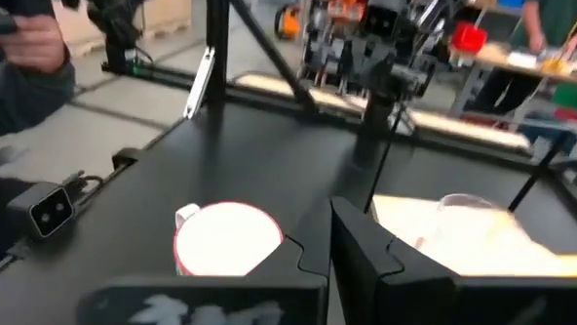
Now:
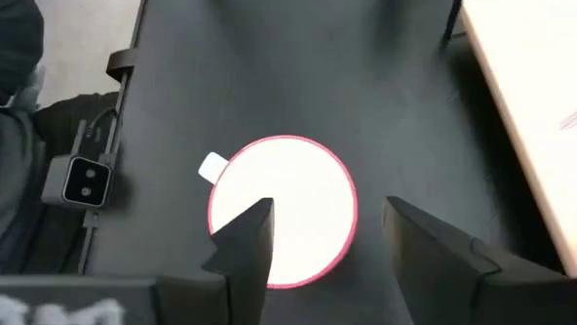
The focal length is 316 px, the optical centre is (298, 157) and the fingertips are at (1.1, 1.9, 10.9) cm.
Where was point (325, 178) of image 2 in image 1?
[258, 230]
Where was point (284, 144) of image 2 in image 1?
[236, 207]
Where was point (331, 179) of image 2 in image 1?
[263, 230]
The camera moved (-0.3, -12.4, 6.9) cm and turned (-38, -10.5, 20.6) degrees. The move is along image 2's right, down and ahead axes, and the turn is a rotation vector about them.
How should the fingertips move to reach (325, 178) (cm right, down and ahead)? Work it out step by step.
Same point in image 1: (258, 230)
Lens distortion: small
With the camera's turn undone = (258, 230) rotated by (38, 10.5, -20.6) degrees = (306, 13)
Disparity in y = 13 - 178 = -165 px
Pixels from centre = 13 - 157 = -144 px
Depth = (focal length · move down - pixels from centre · move ahead) / disparity = (316 · (-12.4) - (-144) · 6.9) / (-165) = (-3918.4 - (-993.6)) / (-165) = -2924.8 / (-165) = 17.7 cm
Right of the camera = (x - centre x) · depth / focal length = (325 - 298) · 17.7 / 316 = 1.5 cm
Down from the camera = (y - centre y) · depth / focal length = (178 - 157) · 17.7 / 316 = 1.2 cm
From the fingertips = (right, down, depth) - fingertips = (1.5, 1.2, 17.7) - (1.1, 1.9, 10.9) = (0.4, -0.7, 6.8) cm
Would the fingertips close on that exact spot? no
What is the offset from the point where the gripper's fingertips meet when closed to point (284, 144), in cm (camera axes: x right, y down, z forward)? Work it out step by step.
Same point in image 1: (236, 207)
Lens distortion: small
With the camera's turn undone = (236, 207) rotated by (38, 10.5, -20.6) degrees = (274, -2)
Disparity in y = -2 - 144 = -146 px
Pixels from centre = -2 - 157 = -159 px
Depth = (focal length · move down - pixels from centre · move ahead) / disparity = (316 · (-12.4) - (-159) · 6.9) / (-146) = (-3918.4 - (-1097.1)) / (-146) = -2821.3 / (-146) = 19.3 cm
Right of the camera = (x - centre x) · depth / focal length = (284 - 298) · 19.3 / 316 = -0.9 cm
Down from the camera = (y - centre y) · depth / focal length = (144 - 157) · 19.3 / 316 = -0.8 cm
From the fingertips = (right, down, depth) - fingertips = (-0.9, -0.8, 19.3) - (1.1, 1.9, 10.9) = (-2.0, -2.7, 8.4) cm
Would the fingertips close on that exact spot? no
